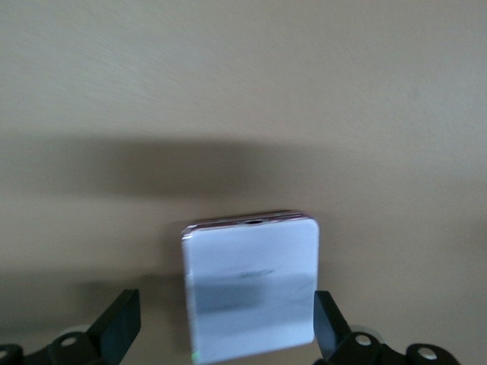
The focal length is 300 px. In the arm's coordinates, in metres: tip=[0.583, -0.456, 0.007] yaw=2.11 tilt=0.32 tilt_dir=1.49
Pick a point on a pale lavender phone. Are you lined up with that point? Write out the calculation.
Pale lavender phone: pixel (251, 292)
Going straight down, the gripper lands at: (227, 297)
Offset right in the image ≈ 0.013 m
Offset up in the image ≈ 0.005 m
Image right, in the arm's axes = (cos(yaw), sin(yaw)) = (cos(2.11), sin(2.11)) = (-0.513, 0.858)
Image up, in the arm's axes = (-sin(yaw), cos(yaw)) = (-0.858, -0.513)
Move = offset right × image right + offset up × image up = 0.013 × (-0.513, 0.858) + 0.005 × (-0.858, -0.513) = (-0.011, 0.009) m
Goal = tip + move = (0.583, -0.456) + (-0.011, 0.009) = (0.572, -0.447) m
Length of the move = √((-0.011)² + 0.009²) = 0.014 m
Lined up (within 0.02 m)? 0.014 < 0.02, so yes
